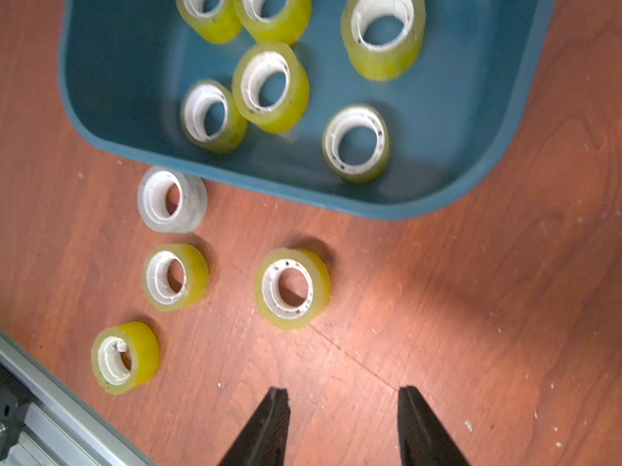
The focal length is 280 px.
Along the approach direction, how far is the yellowish roll located at 131,337 past the fingertips?
A. 4 in
B. 1 in
C. 6 in
D. 2 in
Answer: A
Relative to my gripper, is the yellowish roll located at 131,337 on the left or the right?
A. right
B. left
Answer: B
